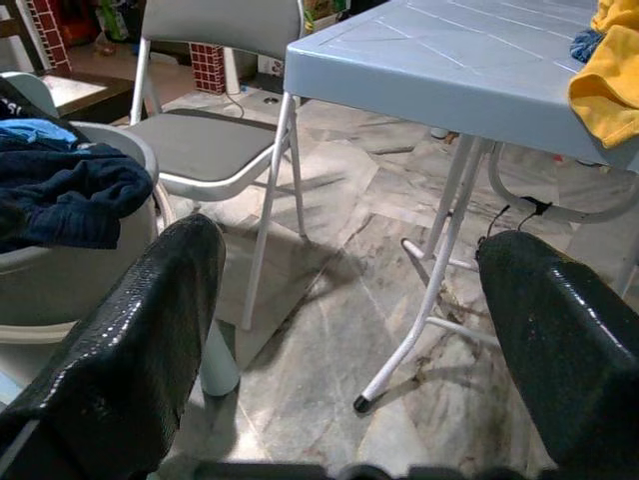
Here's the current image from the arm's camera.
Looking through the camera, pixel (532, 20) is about 57.6 centimeters away.
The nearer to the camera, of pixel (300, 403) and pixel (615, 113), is pixel (615, 113).
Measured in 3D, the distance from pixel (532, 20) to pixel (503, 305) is 63.9 centimeters.
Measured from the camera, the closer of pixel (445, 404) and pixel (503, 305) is pixel (503, 305).
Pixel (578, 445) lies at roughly 6.7 centimeters from the camera.
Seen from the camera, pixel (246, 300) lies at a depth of 105.2 centimeters.
